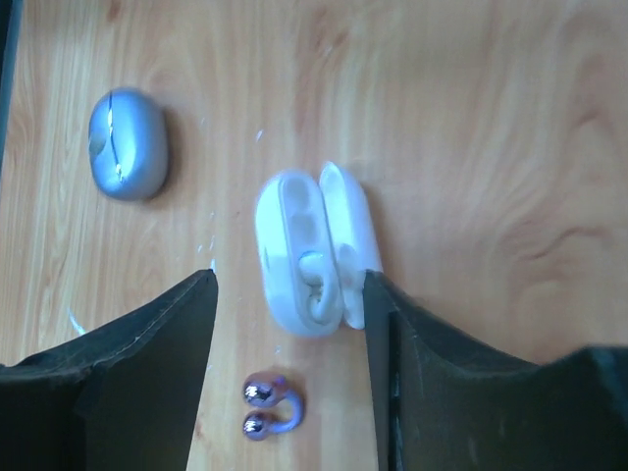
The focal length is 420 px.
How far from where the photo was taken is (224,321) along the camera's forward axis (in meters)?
0.204

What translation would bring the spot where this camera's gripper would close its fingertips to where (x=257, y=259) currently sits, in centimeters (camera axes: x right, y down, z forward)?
(-1.6, -0.6, 5.1)

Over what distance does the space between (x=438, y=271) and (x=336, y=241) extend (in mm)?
41

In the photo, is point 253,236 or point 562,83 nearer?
point 562,83

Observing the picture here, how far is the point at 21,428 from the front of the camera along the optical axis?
0.174 feet

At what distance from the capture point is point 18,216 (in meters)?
0.296

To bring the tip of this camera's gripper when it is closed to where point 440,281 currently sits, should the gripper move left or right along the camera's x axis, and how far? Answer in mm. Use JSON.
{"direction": "right", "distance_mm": 59}

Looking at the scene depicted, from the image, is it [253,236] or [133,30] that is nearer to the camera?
[253,236]

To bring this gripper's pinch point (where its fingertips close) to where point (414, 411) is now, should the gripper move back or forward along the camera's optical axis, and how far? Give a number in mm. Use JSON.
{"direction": "back", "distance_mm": 76}

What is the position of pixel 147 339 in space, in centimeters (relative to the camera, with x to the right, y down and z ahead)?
(-3.5, 2.2, 8.8)

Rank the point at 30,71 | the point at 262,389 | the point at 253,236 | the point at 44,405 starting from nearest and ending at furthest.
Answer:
the point at 44,405
the point at 262,389
the point at 253,236
the point at 30,71

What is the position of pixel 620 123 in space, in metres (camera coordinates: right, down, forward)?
(0.103, -0.038, 0.143)

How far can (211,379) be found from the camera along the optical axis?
0.665 ft

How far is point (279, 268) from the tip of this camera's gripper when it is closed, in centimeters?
1.1

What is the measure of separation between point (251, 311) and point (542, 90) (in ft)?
0.491

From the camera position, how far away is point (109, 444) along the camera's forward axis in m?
0.071

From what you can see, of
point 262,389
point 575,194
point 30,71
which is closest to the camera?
point 575,194

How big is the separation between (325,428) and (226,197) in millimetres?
117

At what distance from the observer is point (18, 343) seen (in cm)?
27.6

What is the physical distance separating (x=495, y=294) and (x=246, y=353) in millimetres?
111

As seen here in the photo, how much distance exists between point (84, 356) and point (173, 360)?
0.031 m

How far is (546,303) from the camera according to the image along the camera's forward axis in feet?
0.478

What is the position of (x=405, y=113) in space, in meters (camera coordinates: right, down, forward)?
(0.038, -0.051, 0.177)

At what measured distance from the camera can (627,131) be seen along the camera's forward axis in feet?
0.466

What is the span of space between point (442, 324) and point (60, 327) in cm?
25.3

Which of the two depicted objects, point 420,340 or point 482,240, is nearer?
point 420,340

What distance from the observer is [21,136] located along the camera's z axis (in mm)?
308
